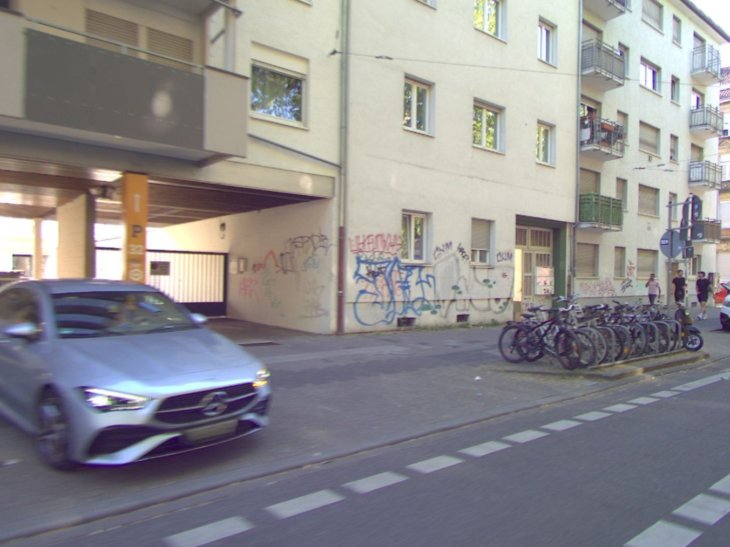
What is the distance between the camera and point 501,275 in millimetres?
16516

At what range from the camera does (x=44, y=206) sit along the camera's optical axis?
15.8 m

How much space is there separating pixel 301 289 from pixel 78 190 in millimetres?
5635

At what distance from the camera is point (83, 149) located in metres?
9.43

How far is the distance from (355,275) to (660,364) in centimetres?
673

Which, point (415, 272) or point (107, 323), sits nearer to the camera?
point (107, 323)

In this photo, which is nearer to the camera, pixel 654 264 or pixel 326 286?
pixel 326 286

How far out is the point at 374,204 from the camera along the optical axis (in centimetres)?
1328

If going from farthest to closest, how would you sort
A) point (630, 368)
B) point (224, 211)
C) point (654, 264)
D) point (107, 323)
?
1. point (654, 264)
2. point (224, 211)
3. point (630, 368)
4. point (107, 323)

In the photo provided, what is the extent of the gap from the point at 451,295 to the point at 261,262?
5.50m

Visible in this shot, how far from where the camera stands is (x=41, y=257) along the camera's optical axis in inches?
749

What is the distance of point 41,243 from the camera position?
62.5ft

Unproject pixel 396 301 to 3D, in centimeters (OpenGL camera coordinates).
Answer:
(83, -70, -1385)

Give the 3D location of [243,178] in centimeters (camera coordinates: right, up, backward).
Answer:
(-253, 191, -1132)

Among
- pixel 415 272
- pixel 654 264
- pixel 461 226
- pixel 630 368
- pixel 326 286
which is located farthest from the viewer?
pixel 654 264

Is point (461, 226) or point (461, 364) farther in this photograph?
point (461, 226)

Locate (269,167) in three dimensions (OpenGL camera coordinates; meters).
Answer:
(-2.06, 2.22, -11.69)

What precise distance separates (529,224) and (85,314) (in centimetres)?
1496

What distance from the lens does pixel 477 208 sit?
15773 millimetres

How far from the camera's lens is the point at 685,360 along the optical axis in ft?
34.7

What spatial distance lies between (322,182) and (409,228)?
3020 millimetres

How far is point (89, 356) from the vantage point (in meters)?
4.37

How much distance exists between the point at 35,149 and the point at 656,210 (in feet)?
79.4
